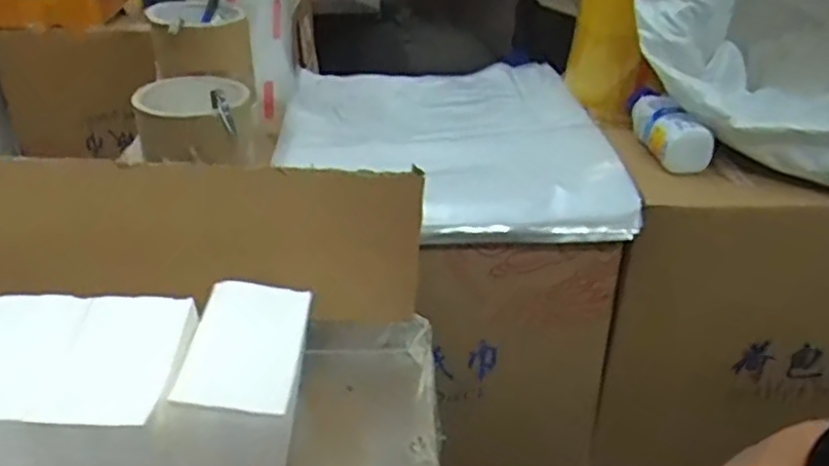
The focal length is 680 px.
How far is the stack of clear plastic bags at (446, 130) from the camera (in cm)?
75.3
